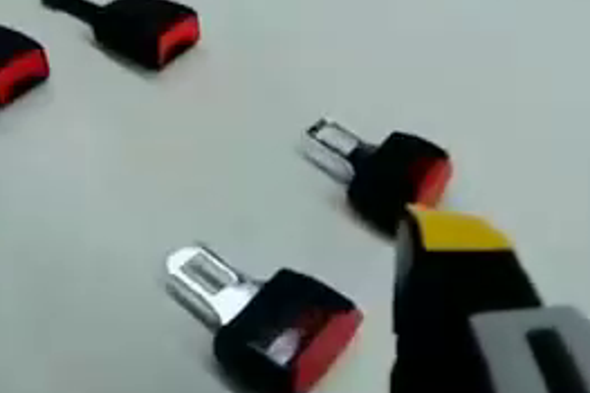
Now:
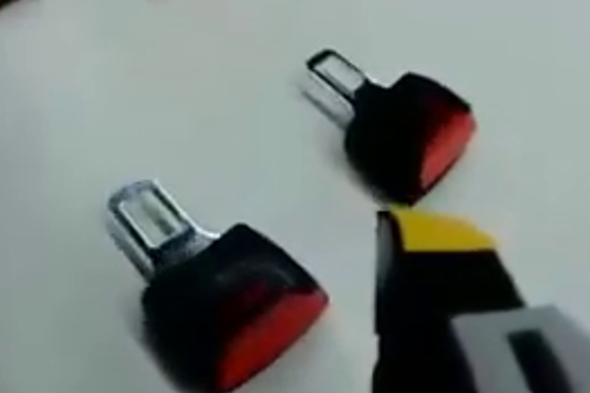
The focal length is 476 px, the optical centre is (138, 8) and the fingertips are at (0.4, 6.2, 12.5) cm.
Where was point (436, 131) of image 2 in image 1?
[421, 178]
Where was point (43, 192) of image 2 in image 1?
[94, 260]
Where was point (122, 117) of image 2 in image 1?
[155, 192]
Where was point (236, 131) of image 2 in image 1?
[256, 195]
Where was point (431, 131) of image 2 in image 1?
[418, 178]
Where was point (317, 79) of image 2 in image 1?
[318, 145]
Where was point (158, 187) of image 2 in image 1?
[206, 248]
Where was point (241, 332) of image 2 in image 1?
[302, 352]
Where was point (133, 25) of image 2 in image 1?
[144, 110]
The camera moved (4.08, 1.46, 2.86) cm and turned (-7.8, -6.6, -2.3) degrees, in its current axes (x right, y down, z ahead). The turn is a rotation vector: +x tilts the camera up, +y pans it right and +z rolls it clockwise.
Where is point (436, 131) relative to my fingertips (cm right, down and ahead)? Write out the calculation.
Same point in image 1: (421, 178)
Lens distortion: too large to triangulate
Estimated depth ~ 15.5 cm
Right of the camera ~ 11.6 cm
Down from the camera ~ 4.8 cm
From the fingertips = (right, down, depth) - fingertips = (11.6, 4.8, 15.5) - (0.4, 6.2, 12.5) = (11.2, -1.4, 3.0) cm
Between the fingers? no
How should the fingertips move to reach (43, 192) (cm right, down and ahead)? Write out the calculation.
Same point in image 1: (94, 260)
Lens distortion: significant, but it mostly cancels in the depth
Without the rotation = (94, 260) rotated by (7.8, 6.6, 2.3) degrees = (142, 180)
Shift in x = 142 - 43 = 99 px
Pixels from centre = 142 - 138 = 4 px
Depth = (focal length * move right - pixels from centre * move ahead) / shift = (476 * 4.08 - 4 * 2.86) / 99 = (1942.08 - 11.44) / 99 = 1930.64 / 99 = 19.5 cm
Right of the camera ~ -4.2 cm
Down from the camera ~ 8.1 cm
From the fingertips = (right, down, depth) - fingertips = (-4.2, 8.1, 19.5) - (0.4, 6.2, 12.5) = (-4.6, 1.9, 7.0) cm
Between the fingers? no
